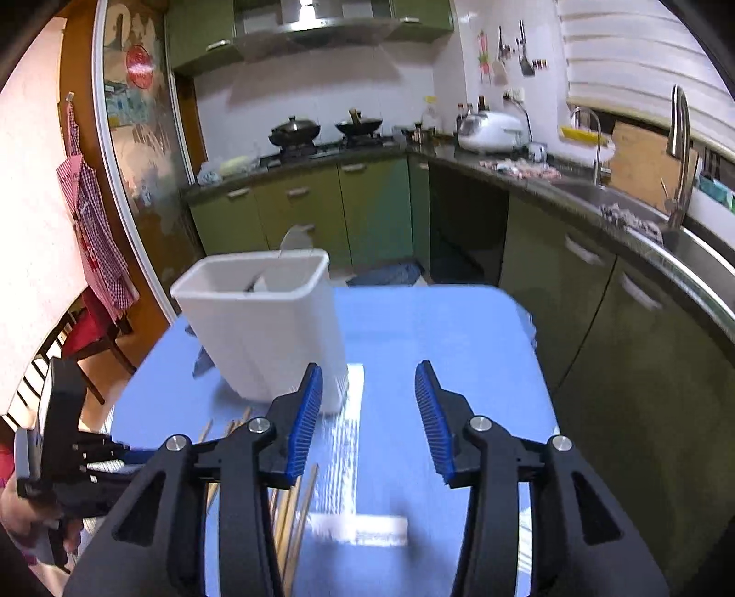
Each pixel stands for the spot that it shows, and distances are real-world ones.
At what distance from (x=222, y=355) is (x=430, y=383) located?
225 millimetres

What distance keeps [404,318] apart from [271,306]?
0.777ft

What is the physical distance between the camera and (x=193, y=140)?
1.39 m

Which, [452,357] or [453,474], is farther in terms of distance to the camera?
[452,357]

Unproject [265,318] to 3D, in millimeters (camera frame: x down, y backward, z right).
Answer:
(11, -198, -73)

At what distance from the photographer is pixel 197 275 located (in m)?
0.24

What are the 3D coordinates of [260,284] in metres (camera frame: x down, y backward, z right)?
(-0.017, -0.253, -0.099)

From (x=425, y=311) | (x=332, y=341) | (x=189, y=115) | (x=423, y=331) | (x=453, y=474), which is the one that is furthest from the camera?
(x=189, y=115)

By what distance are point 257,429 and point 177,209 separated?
63.46 inches

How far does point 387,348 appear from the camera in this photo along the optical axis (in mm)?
351

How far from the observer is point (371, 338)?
36.8 centimetres

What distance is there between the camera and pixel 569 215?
1.676ft

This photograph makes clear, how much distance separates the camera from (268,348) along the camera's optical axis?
0.22 meters

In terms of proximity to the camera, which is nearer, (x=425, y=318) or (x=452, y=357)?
(x=452, y=357)

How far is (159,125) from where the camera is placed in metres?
0.98

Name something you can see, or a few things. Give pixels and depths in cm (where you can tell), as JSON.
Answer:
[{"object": "sink", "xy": [620, 202]}, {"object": "holder", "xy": [267, 331], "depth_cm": 20.9}]

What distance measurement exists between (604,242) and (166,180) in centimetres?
176.9

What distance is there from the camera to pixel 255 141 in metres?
1.65
